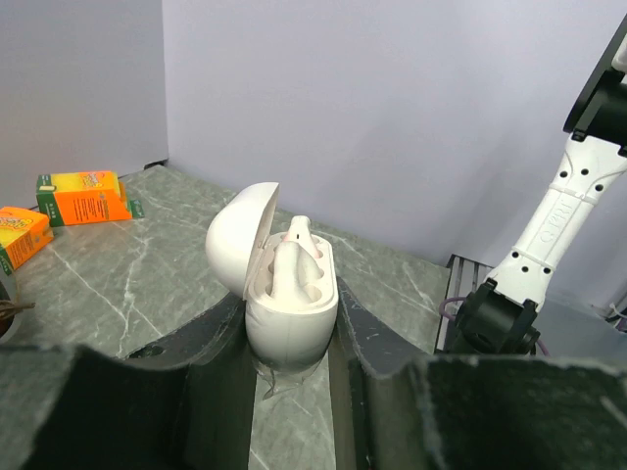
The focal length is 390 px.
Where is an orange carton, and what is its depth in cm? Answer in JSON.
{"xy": [72, 198], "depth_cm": 64.6}
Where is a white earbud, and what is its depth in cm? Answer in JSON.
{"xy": [304, 234], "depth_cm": 12.8}
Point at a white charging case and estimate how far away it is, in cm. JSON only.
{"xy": [288, 335], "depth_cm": 9.6}
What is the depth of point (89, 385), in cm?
3.8
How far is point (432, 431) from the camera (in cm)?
3.0
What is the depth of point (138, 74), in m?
0.79
